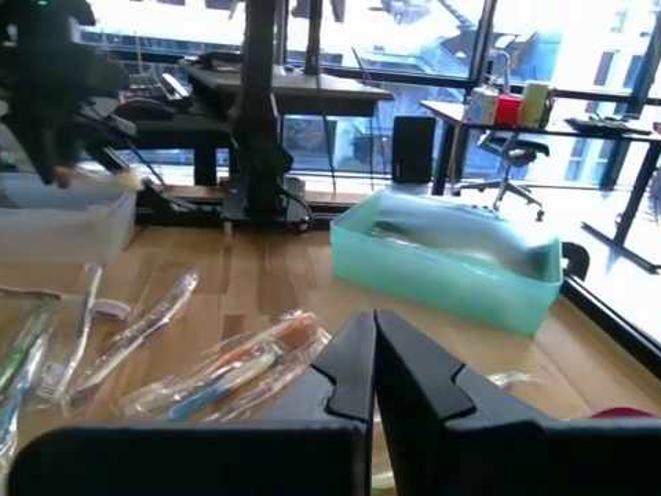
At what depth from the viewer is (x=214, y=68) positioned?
120.9 centimetres

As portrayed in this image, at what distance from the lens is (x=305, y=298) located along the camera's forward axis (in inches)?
19.34

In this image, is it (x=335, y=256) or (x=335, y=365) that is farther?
(x=335, y=256)

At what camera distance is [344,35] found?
3.342 meters

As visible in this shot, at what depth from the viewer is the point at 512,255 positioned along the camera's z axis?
2.012ft

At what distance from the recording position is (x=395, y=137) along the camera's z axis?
324.8cm

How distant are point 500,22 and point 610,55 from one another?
3.358 feet

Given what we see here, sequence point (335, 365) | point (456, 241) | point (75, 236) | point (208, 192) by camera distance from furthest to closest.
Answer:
1. point (208, 192)
2. point (456, 241)
3. point (75, 236)
4. point (335, 365)

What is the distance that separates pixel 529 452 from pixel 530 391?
395mm

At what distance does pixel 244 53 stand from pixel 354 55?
304.2 cm

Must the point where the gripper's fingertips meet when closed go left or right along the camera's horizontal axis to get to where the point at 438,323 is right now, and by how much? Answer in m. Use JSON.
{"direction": "right", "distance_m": 0.102}

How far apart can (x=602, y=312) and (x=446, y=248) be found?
0.701ft

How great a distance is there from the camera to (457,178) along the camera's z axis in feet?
11.209

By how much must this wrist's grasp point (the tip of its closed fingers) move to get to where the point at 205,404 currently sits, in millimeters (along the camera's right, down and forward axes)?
(-106, 100, 228)

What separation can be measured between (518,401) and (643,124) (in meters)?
3.150

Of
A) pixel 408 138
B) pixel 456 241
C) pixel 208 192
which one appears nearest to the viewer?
pixel 456 241

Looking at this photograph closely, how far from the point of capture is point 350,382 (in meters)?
0.068

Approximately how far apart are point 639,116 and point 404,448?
4.682 metres

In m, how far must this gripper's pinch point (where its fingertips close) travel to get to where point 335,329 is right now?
0.339

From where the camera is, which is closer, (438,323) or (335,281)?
(438,323)

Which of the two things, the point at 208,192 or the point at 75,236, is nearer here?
the point at 75,236

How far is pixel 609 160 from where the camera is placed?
379.5 centimetres

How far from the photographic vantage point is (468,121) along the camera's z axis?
7.242 feet

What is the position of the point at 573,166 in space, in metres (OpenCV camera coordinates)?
(2.091, -0.705, 3.782)

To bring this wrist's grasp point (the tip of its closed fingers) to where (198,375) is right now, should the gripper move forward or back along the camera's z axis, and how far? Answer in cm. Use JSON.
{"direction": "forward", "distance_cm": 25.1}

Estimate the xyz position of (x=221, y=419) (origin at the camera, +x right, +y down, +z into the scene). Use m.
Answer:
(-0.079, 0.124, 0.322)

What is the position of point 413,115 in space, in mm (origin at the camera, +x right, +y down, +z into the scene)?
(607, -966, 3227)
